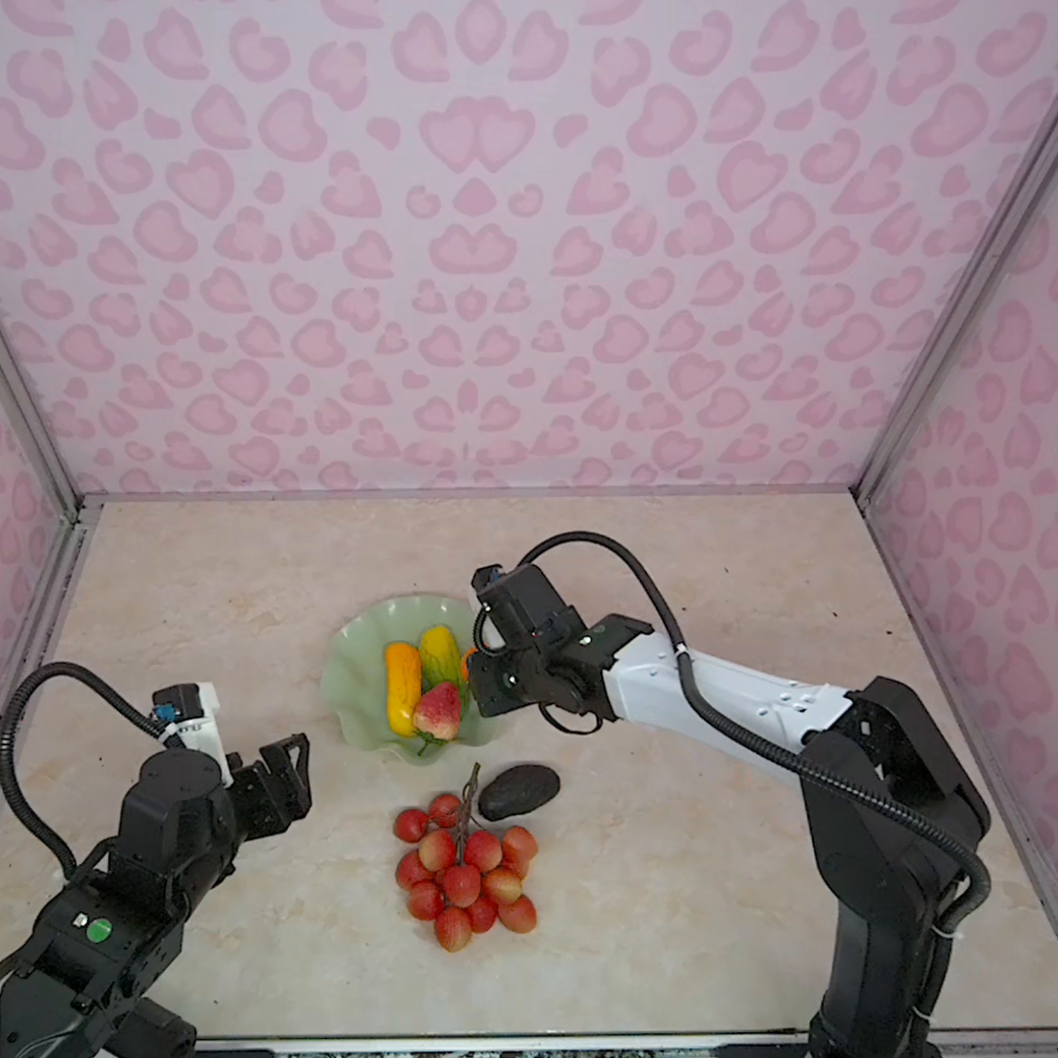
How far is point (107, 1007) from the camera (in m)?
0.53
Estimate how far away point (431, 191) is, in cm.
94.1
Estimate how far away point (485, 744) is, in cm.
92.8
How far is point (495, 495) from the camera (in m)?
1.24
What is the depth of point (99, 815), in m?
0.57
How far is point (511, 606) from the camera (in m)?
0.74
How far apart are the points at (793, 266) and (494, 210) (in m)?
0.37
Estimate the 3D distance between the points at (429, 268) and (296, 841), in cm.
67.8
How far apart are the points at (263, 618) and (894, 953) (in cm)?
77.8
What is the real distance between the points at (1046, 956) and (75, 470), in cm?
131.9
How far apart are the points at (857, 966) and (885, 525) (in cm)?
83.0
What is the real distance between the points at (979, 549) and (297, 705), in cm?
86.7
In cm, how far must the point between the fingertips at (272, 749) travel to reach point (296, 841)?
16.6
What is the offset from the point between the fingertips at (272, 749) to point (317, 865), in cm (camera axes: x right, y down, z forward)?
3.2, 14.3, 9.3
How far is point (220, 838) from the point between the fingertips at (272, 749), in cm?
18.5
